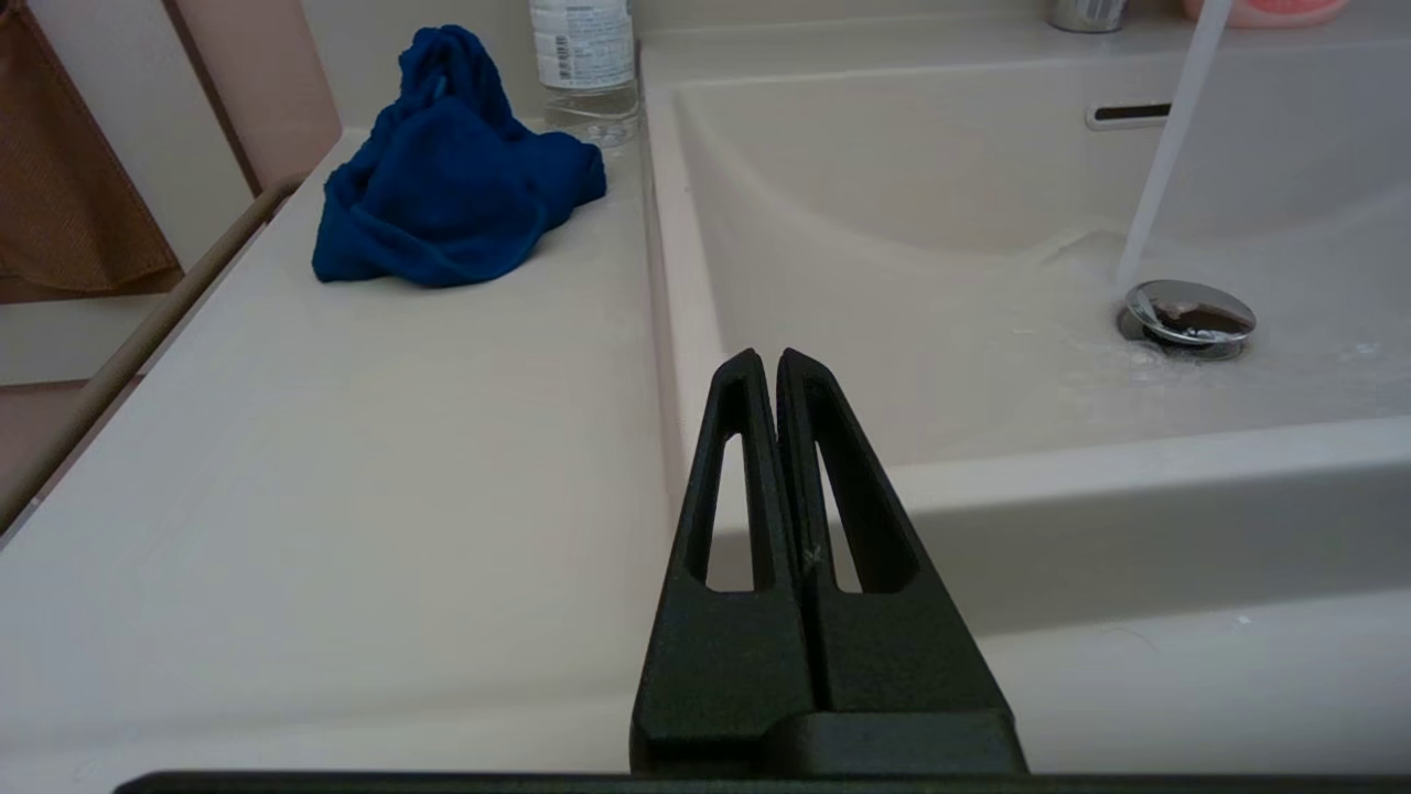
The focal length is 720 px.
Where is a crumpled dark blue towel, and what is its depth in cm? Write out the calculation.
Position in the image: (447, 182)
Opposite edges: (370, 134), (517, 267)
Apparent size = sqrt((517 - 370)^2 + (267 - 134)^2) = 198 px
Physical size: about 9.3 cm
Distance from the camera = focal length * physical size / apparent size = 720 * 9.3 / 198 = 33.8 cm
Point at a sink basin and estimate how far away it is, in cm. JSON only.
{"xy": [937, 222], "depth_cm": 46.4}
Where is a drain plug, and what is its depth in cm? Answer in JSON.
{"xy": [1189, 315], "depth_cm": 41.2}
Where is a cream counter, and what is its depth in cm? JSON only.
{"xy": [332, 441], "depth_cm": 26.8}
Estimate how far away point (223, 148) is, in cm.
51.9
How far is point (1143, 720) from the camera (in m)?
0.186
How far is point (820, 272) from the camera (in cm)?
43.4
